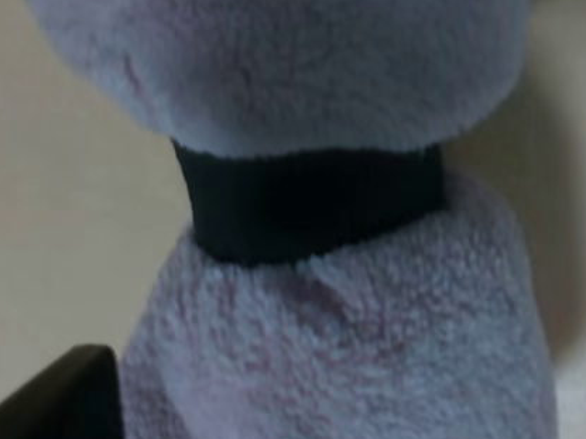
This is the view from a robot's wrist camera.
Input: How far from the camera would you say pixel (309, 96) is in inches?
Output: 5.2 in.
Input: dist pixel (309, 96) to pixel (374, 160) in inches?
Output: 0.8 in.
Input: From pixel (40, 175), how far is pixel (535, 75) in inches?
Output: 5.2 in.
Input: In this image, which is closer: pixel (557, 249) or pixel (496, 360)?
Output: Pixel (496, 360).
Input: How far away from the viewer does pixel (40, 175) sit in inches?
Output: 9.3 in.
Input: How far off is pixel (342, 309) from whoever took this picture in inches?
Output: 6.0 in.
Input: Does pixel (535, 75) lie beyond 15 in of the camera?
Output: No.
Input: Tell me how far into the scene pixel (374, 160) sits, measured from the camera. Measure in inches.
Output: 5.9 in.
